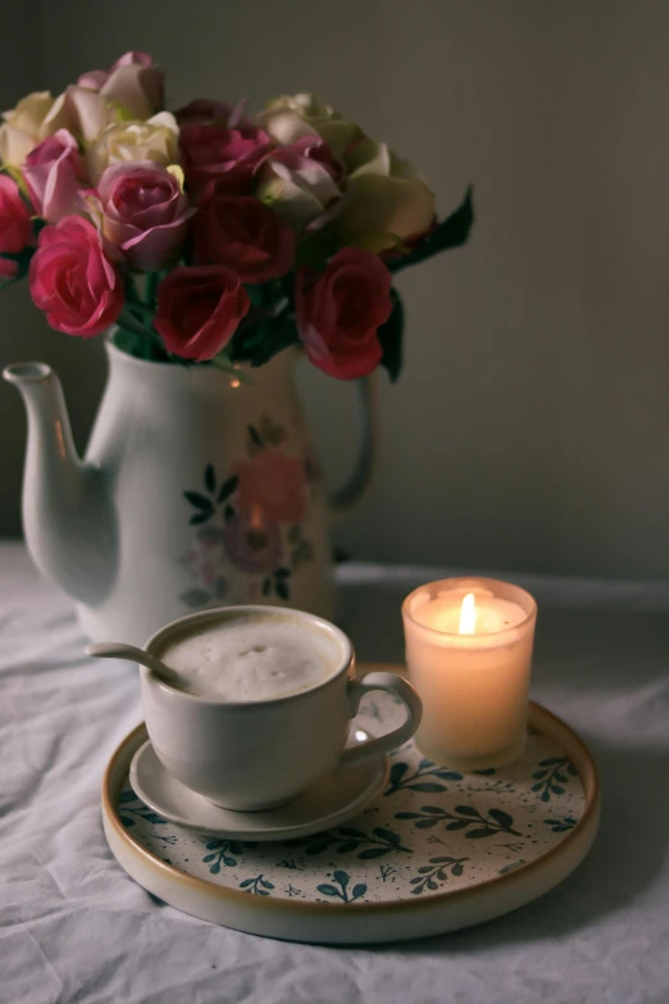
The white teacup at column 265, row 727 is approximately 85 millimetres in width.
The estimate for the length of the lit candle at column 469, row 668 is 89 millimetres.
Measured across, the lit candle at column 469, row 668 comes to 57 millimetres.
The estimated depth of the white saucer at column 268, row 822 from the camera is 734 millimetres.
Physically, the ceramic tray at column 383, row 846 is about 201 millimetres in length.
